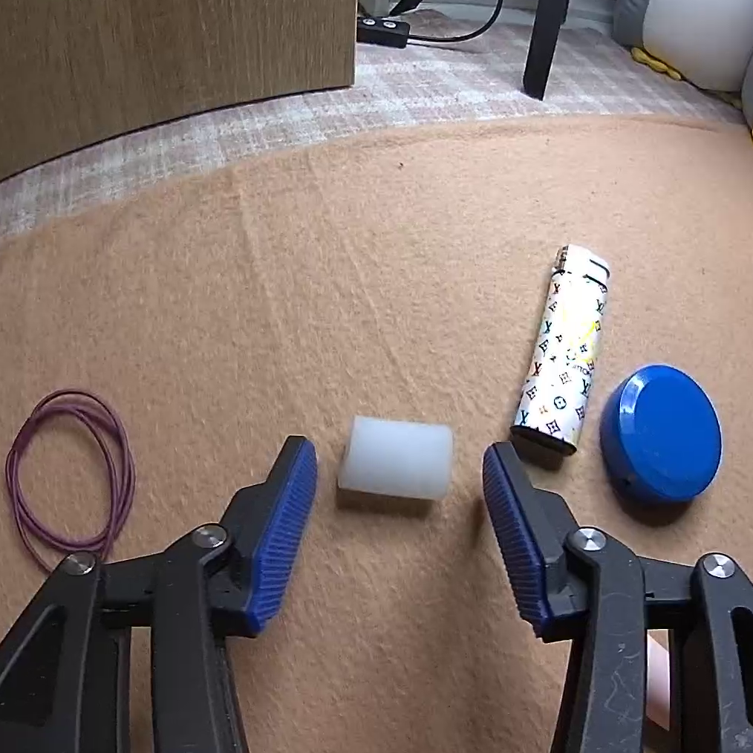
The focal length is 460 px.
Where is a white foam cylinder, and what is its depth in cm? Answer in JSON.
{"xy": [396, 466], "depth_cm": 12.6}
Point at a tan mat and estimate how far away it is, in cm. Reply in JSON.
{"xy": [322, 284], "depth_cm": 16.9}
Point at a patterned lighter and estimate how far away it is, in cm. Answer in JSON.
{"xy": [567, 358], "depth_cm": 15.4}
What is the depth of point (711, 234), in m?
0.228
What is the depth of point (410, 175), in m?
0.206
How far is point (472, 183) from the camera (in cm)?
21.0
